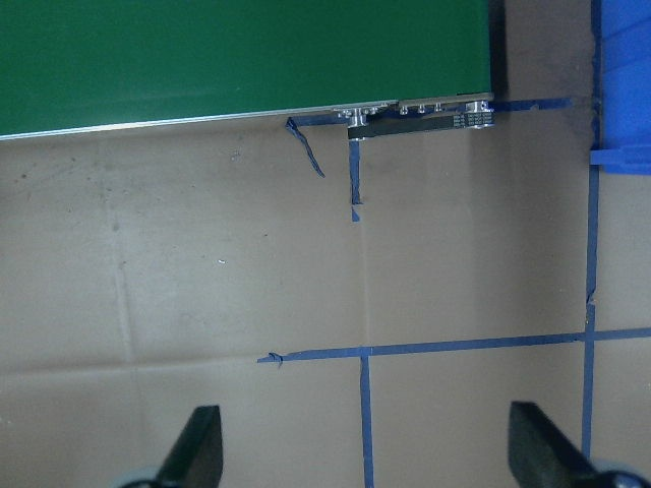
**How far apart, point to point, are pixel (148, 321) and pixel (594, 99)? Report lengths in millimetres. A rough figure will do. Answer in JSON.**
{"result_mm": 500}

**How far apart, point to point, are pixel (70, 347) and pixel (335, 26)? Report lengths in millimetres. A rough figure will do. Answer in JSON.**
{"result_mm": 413}

**How far apart, point to point, are pixel (26, 355) and pixel (473, 435)? Report lengths in millimetres. A rough figure will do. Answer in JSON.**
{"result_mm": 486}

**What's the camera depth reading for pixel (91, 206)? Report lengths in millimetres. A rough figure will do. Answer in JSON.**
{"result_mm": 473}

**Depth reading at pixel (70, 347)? Report lengths in millimetres. A rough figure will do. Answer in JSON.**
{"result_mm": 497}

**quick check: pixel (26, 355) or pixel (335, 26) closer to cam? Answer in JSON.**
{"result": "pixel (335, 26)"}

**Checking: how far is pixel (594, 99) from my camera right now? Report lengths in millimetres. A rough figure will do. Answer in JSON.**
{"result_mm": 458}

